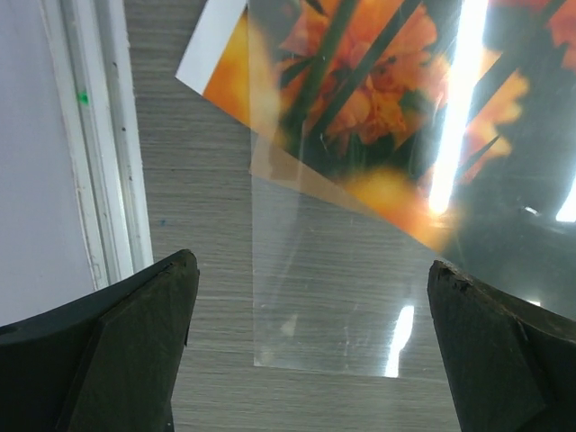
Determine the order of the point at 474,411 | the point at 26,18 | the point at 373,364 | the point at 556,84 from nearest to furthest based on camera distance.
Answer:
the point at 474,411
the point at 556,84
the point at 26,18
the point at 373,364

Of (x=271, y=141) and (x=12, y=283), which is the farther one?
(x=12, y=283)

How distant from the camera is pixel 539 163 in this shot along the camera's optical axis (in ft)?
0.614

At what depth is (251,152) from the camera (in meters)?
0.217

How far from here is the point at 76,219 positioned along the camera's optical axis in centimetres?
25.0

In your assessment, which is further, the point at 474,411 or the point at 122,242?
the point at 122,242

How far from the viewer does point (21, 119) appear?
23.2 cm

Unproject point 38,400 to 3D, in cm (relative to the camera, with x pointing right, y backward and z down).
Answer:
(-4.1, -6.8, 3.1)

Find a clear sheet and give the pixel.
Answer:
(327, 298)

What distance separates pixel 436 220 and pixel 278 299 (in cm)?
10.8

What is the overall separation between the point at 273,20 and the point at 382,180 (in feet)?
0.316

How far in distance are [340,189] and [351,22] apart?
8.3cm

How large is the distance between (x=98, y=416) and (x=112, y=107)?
17.9 centimetres

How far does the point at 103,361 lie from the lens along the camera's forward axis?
0.283 feet

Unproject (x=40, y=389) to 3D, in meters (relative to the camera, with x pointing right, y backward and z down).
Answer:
(-0.041, -0.068, 0.029)

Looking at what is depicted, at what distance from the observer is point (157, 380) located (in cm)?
11.4

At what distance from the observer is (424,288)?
0.230m

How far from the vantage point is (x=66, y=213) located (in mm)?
249
